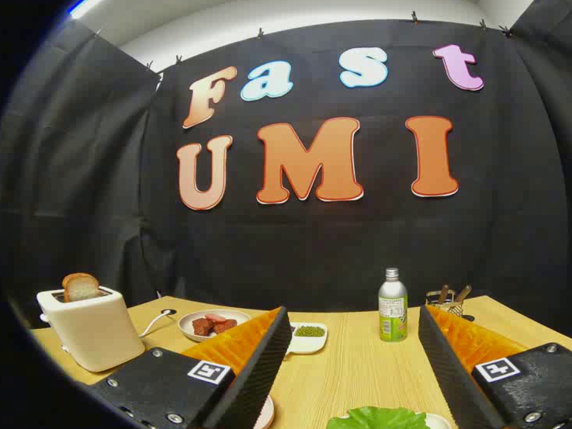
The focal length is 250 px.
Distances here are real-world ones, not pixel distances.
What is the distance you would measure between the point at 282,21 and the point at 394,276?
162.1cm

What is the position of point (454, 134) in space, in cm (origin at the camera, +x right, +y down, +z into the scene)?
(55.8, -32.1, 69.0)

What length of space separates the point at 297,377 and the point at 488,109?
110.4 cm

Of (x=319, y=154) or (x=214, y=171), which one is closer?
(x=319, y=154)

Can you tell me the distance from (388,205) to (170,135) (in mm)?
1115

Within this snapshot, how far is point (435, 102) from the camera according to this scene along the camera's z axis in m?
0.715

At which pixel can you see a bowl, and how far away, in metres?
(212, 323), 0.610 metres

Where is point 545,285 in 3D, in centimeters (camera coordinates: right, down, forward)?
(90.5, 32.6, 52.7)

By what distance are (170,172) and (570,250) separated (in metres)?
1.773

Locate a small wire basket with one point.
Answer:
[447, 299]

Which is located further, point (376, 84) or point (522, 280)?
point (376, 84)

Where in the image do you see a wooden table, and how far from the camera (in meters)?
(349,375), 0.375 meters

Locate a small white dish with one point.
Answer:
[309,337]

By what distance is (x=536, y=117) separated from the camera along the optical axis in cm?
54.1

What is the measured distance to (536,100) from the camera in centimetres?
53.2

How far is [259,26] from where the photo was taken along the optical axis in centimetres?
116.0

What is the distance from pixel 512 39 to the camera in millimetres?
531

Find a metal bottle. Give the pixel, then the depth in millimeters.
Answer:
(393, 306), 469 millimeters

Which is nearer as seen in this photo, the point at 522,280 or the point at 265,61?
the point at 522,280

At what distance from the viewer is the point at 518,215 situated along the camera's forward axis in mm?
591

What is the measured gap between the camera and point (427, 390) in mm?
270

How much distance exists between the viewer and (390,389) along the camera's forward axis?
0.996 ft
